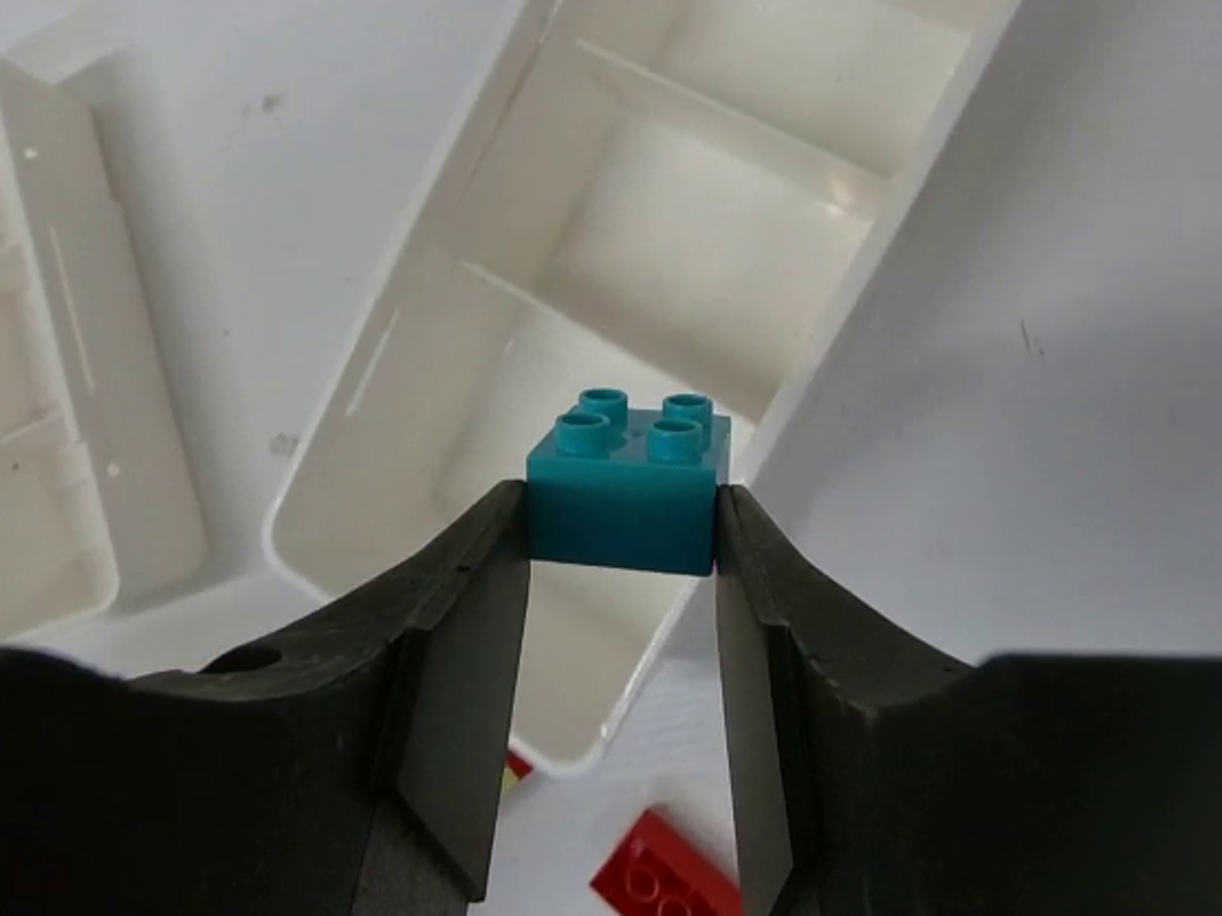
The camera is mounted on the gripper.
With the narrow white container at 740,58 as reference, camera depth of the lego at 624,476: closer.
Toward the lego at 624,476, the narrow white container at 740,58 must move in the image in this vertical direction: down.
